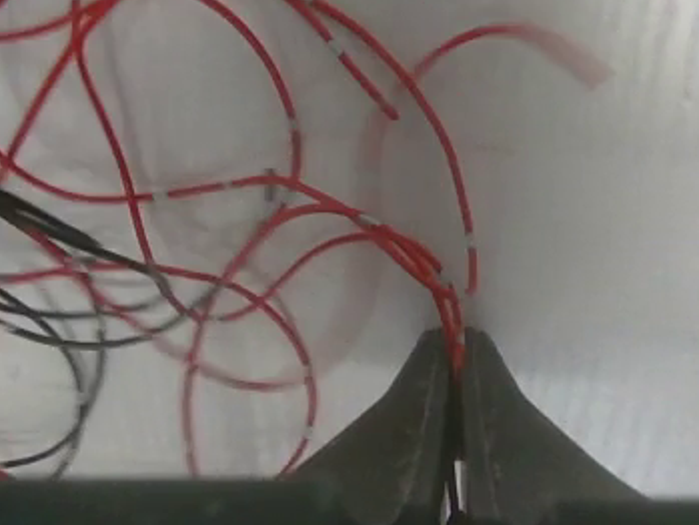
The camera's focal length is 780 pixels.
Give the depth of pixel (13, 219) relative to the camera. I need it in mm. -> 162mm.
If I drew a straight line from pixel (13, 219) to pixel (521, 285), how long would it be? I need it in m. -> 0.100m
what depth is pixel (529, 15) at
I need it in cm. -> The camera is 12.7cm from pixel (529, 15).
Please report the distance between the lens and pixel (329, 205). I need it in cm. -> Around 14.7cm.
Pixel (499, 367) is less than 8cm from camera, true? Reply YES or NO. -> NO
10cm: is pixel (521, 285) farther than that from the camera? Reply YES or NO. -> YES
